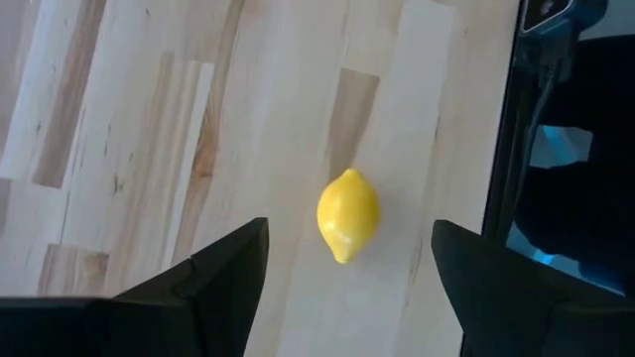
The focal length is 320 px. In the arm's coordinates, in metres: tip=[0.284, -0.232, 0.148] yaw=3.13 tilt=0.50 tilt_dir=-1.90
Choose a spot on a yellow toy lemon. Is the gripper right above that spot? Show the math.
Yellow toy lemon: at (349, 211)
Spot straight below the gripper: (303, 228)
Error right in the image: about 0.025 m
Error up in the image: about 0.011 m
Image right, in the arm's axes = (cos(yaw), sin(yaw)) = (cos(3.13), sin(3.13)) = (-1.000, 0.012)
Image up, in the arm's axes = (-sin(yaw), cos(yaw)) = (-0.012, -1.000)
Move = error right * image right + error up * image up = 0.025 * (-1.000, 0.012) + 0.011 * (-0.012, -1.000) = (-0.025, -0.011) m
Goal = tip + move = (0.284, -0.232) + (-0.025, -0.011) = (0.259, -0.243) m
Distance to move = sqrt((-0.025)^2 + (-0.011)^2) = 0.027 m
Lined up (within 0.02 m)? 0.027 >= 0.02, so no
